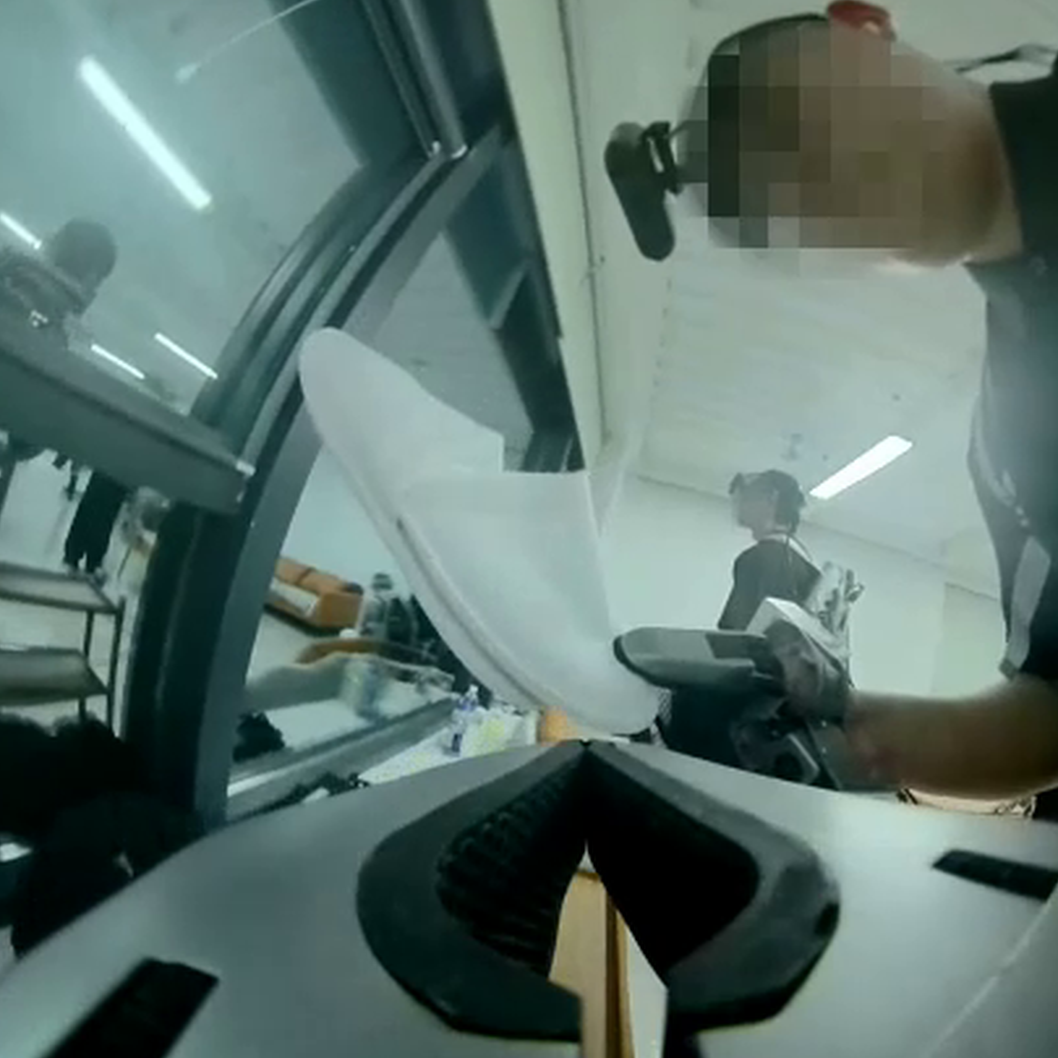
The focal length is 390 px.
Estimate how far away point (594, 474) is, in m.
3.26
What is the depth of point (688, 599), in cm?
380.7
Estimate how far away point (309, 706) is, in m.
1.29
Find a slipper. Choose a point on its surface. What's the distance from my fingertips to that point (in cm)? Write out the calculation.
Where the fingertips would meet: at (600, 739), depth: about 11.0 cm
Slipper: at (492, 544), depth: about 18.6 cm
Ahead = object depth - fingertip depth = 18.6 - 11.0 = 7.6 cm
Right of the fingertips: about -4.7 cm
Down from the fingertips: about -6.0 cm
Total distance = sqrt(ahead^2 + right^2 + down^2) = sqrt(7.6^2 + (-4.7)^2 + (-6.0)^2) = 10.8 cm
